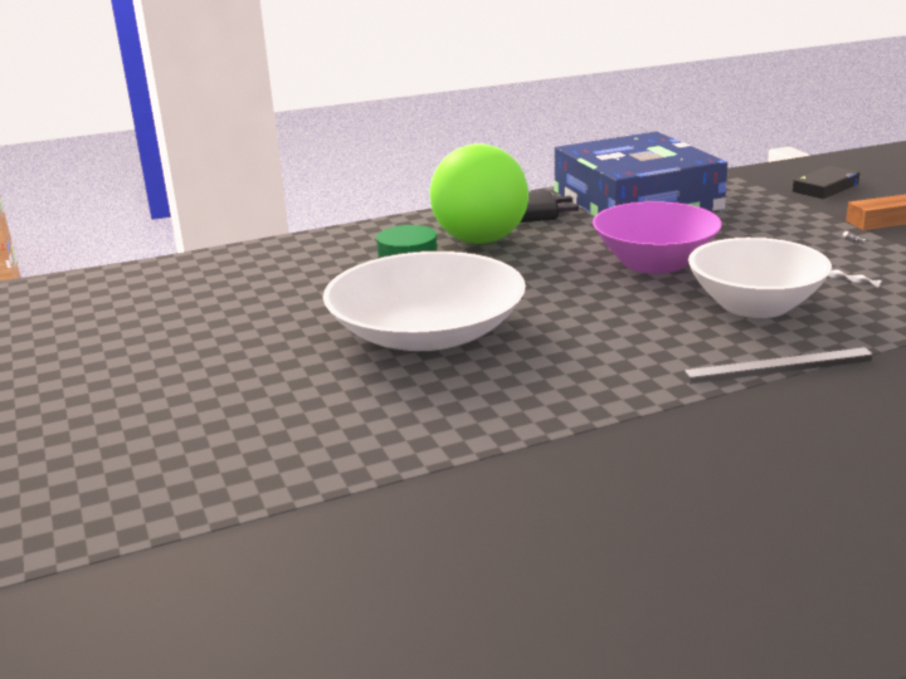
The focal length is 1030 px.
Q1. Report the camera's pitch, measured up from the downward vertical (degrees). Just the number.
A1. 64

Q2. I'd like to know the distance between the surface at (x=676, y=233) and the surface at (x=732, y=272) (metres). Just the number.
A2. 0.080

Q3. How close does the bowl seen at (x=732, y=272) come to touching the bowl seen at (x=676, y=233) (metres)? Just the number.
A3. 0.008

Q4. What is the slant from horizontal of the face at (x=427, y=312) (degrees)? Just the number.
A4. 0

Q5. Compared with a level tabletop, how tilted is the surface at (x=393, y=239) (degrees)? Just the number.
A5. 2

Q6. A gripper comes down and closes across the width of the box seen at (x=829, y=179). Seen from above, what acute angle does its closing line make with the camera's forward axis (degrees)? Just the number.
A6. 40

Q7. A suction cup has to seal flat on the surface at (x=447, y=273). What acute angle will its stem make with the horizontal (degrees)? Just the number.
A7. 41

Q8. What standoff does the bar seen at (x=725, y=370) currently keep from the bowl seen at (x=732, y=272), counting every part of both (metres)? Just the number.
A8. 0.045

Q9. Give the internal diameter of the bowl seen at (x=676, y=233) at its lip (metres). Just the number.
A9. 0.086

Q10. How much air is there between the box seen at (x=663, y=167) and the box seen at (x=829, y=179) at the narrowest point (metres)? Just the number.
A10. 0.074

